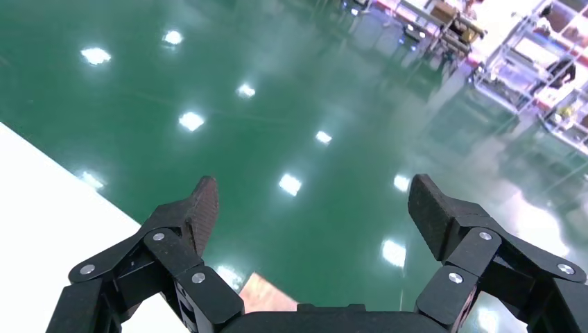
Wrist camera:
1. Calculate the distance from pixel (50, 229) to pixel (64, 227). Measure in cm.
1.8
2. Calculate the distance from pixel (1, 173) to pixel (33, 209). Measure in cm.
9.1
3. Calculate the distance from pixel (12, 209) to pixel (22, 315). Measure in cm.
17.4
4. Estimate the camera's range to pixel (12, 209). Measure in cm.
47.8
5. what depth is pixel (64, 227) at
Measure in cm.
49.1
